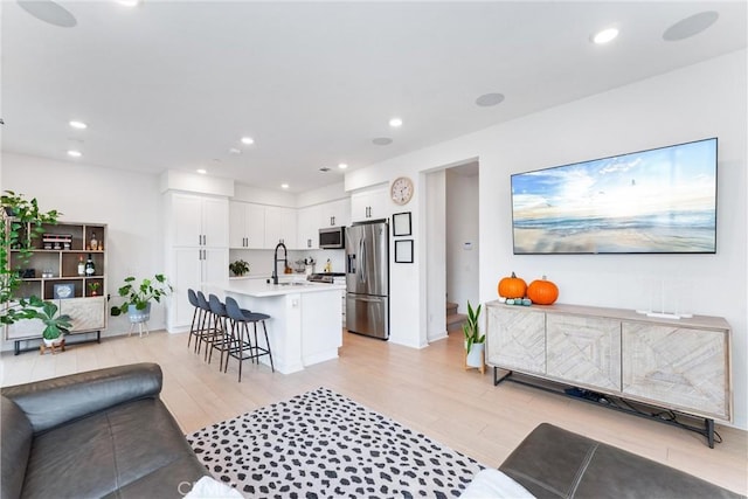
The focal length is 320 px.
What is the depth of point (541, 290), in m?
3.176
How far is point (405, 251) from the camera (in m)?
4.938
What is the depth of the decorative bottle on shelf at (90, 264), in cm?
512.1
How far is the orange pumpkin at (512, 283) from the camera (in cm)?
335.9
